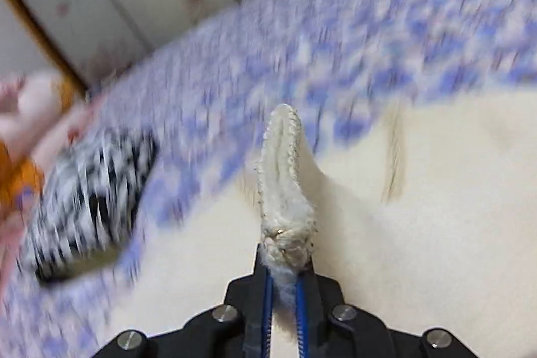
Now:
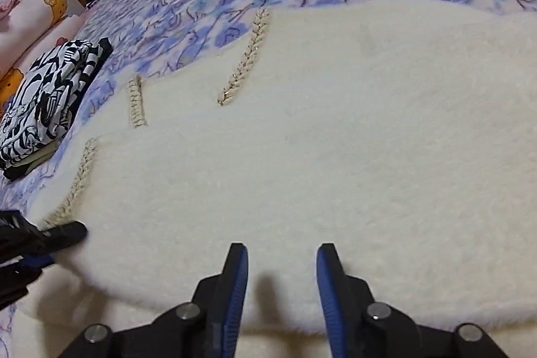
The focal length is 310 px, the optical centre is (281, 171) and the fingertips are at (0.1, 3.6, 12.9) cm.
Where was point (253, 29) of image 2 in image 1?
[382, 124]
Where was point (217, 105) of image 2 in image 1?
[384, 203]
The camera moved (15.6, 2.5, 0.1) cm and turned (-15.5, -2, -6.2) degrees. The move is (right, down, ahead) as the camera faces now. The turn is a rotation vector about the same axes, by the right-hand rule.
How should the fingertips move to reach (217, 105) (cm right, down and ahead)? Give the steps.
In image 1: (384, 203)
Lens distortion: small
Without the rotation = (384, 203) rotated by (15.5, 2, 6.2) degrees = (397, 130)
Shift in x = 397 - 217 = 180 px
Pixels from centre = 397 - 281 = 116 px
Depth = (focal length * move right - pixels from centre * move ahead) / shift = (310 * 15.6 - 116 * 0.1) / 180 = (4836 - 11.6) / 180 = 4824.4 / 180 = 26.8 cm
Right of the camera ≈ -5.8 cm
Down from the camera ≈ -5.9 cm
From the fingertips = (right, down, depth) - fingertips = (-5.8, -5.9, 26.8) - (0.1, 3.6, 12.9) = (-5.9, -9.5, 13.9) cm
Is that point where the fingertips would close? no
